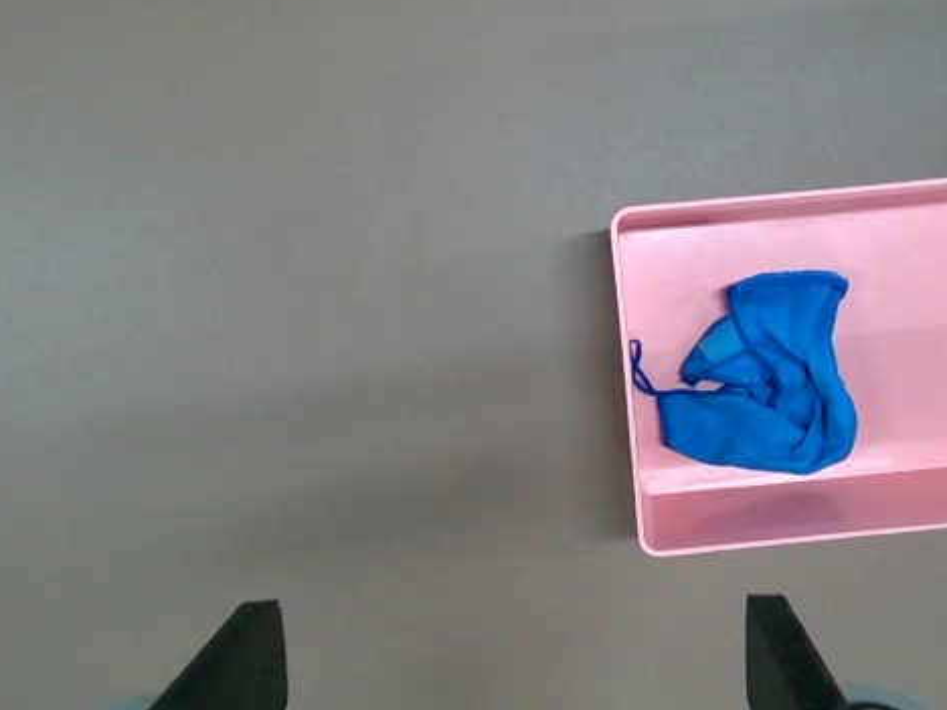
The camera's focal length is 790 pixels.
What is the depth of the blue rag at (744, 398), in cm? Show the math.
Physical span ≈ 14.5 cm
Edge pixels: (736, 284), (750, 467)
Apparent span = √((750 - 736)² + (467 - 284)²) = 184 px
Depth = focal length × physical span / apparent span = 790 × 14.5 / 184 = 62.3 cm
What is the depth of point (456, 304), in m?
0.63
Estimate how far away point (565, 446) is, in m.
0.64
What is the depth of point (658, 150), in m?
0.61
